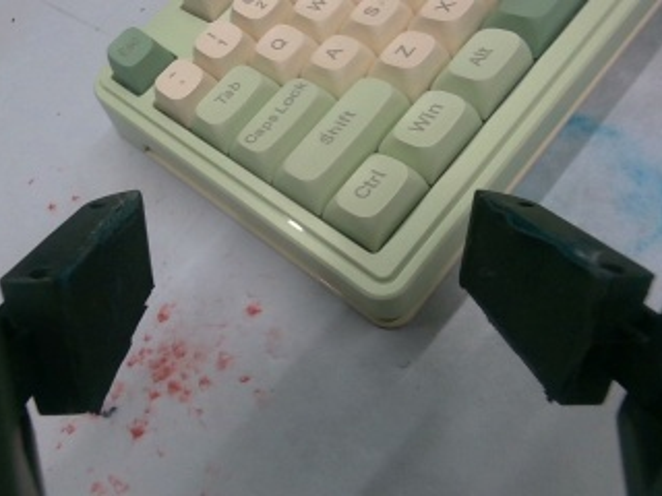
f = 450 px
the Ctrl key at (385, 189) how wide
No need to be exact. Spell it out.
Answer: One inch.
Straight-line distance, the Ctrl key at (385, 189) to the keyboard at (336, 112)? No need to be exact. Spell it out.
Answer: One inch.
